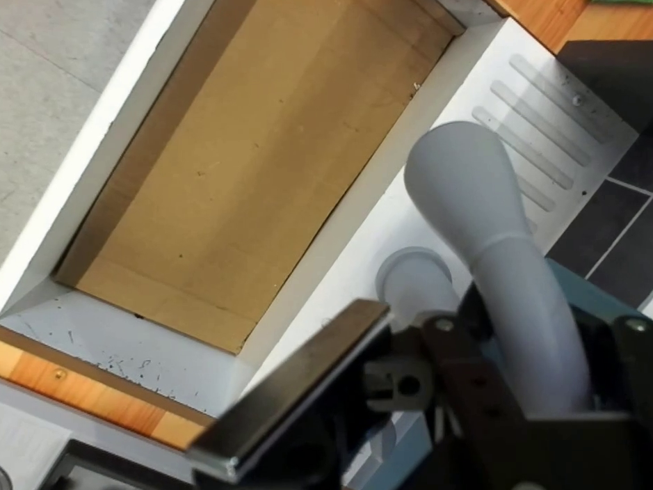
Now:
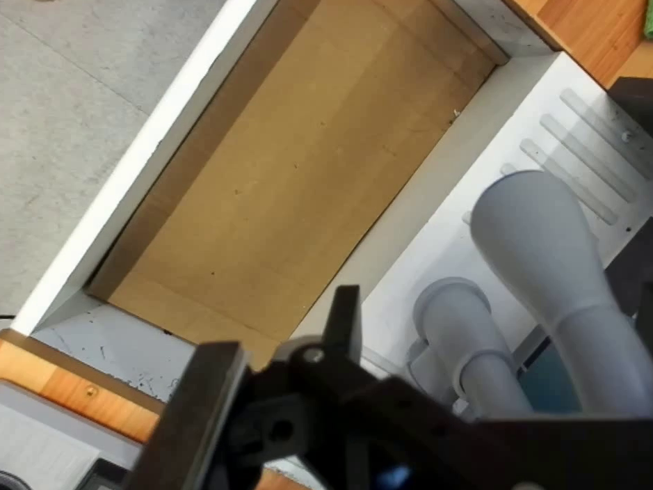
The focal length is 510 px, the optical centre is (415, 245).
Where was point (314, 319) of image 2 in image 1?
[285, 297]
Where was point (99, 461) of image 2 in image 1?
[71, 441]
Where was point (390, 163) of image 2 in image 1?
[352, 139]
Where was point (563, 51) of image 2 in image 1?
[510, 17]
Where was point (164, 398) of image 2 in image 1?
[135, 377]
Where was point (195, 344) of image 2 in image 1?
[167, 327]
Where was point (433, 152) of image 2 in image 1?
[395, 126]
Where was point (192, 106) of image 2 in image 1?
[143, 86]
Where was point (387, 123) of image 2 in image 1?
[346, 99]
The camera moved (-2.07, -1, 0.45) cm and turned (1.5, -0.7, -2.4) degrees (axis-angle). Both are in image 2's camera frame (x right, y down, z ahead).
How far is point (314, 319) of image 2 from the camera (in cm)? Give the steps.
Match in image 1: (285, 297)
Lens distortion: small
With the camera's turn undone = (285, 297) rotated by (-1.5, 0.7, 2.4) degrees = (289, 305)
Shift in x = 289 - 314 = -25 px
Pixels from centre = 289 - 415 = -126 px
Depth = (focal length * move right - pixels from centre * move ahead) / shift = (510 * (-2.07) - (-126) * 0.45) / (-25) = (-1055.7 - (-56.7)) / (-25) = -999 / (-25) = 40.0 cm
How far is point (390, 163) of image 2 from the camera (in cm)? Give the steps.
Match in image 1: (352, 139)
Lens distortion: small
With the camera's turn undone = (352, 139) rotated by (-1.5, 0.7, 2.4) degrees = (363, 151)
Shift in x = 363 - 390 = -27 px
Pixels from centre = 363 - 415 = -52 px
Depth = (focal length * move right - pixels from centre * move ahead) / shift = (510 * (-2.07) - (-52) * 0.45) / (-27) = (-1055.7 - (-23.4)) / (-27) = -1032.3 / (-27) = 38.2 cm
